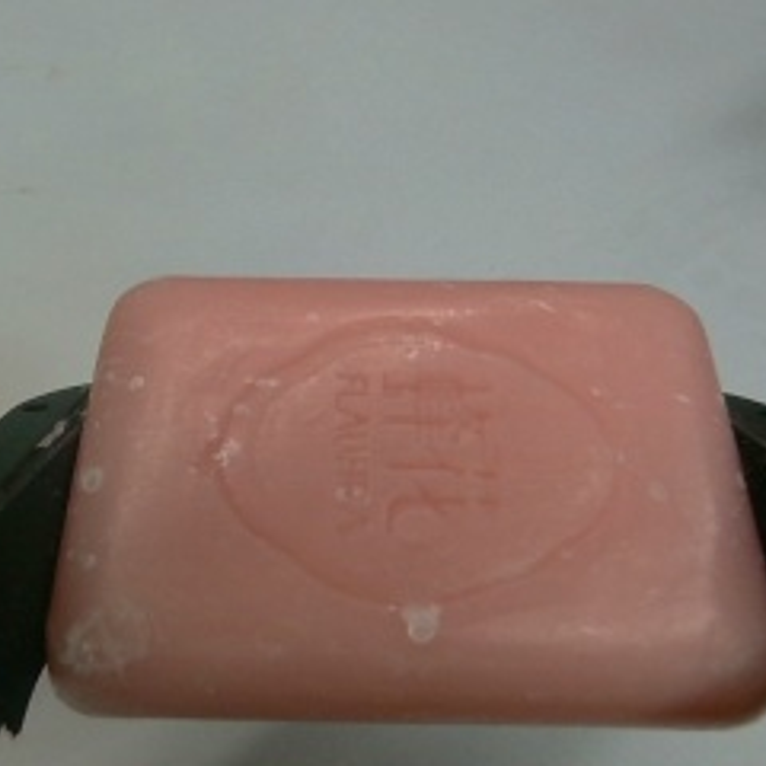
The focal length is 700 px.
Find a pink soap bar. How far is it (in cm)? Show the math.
Position in the image: (410, 525)
Opposite edges: (73, 495), (747, 506)
Size in the image = √((747 - 73)² + (506 - 495)²) = 674 px
True size ≈ 7.2 cm
Distance from the camera = focal length × true size / size in the image = 700 × 7.2 / 674 = 7.5 cm
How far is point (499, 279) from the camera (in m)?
0.218
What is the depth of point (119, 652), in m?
0.067
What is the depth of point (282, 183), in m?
0.238
